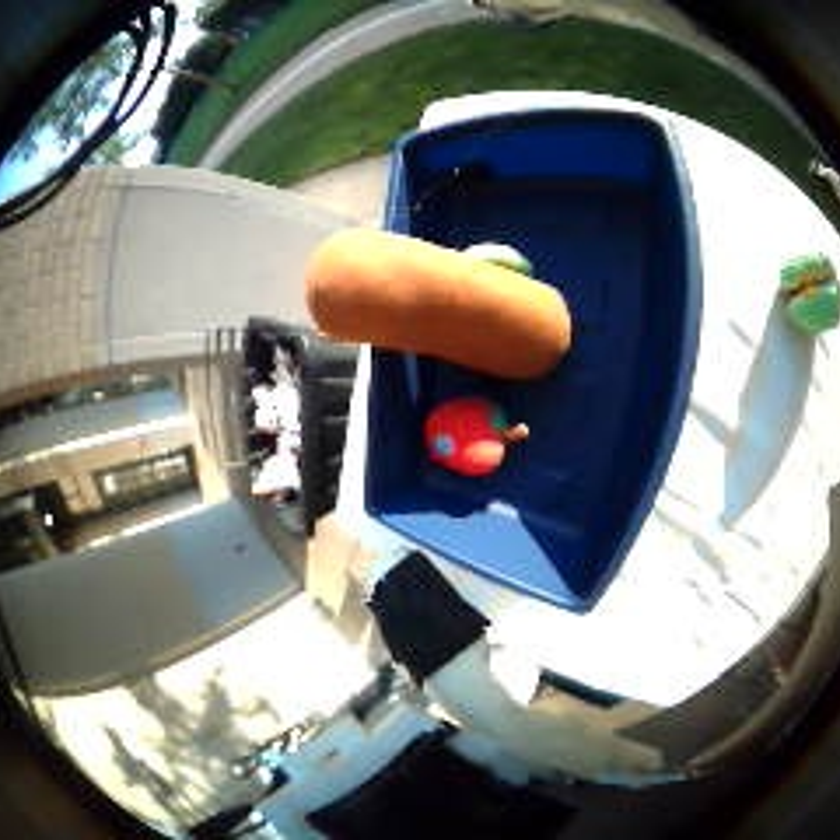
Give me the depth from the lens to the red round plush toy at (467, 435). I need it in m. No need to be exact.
0.22 metres
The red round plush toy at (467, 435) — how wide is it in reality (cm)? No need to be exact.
8 centimetres
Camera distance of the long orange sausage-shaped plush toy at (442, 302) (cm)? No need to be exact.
15 centimetres
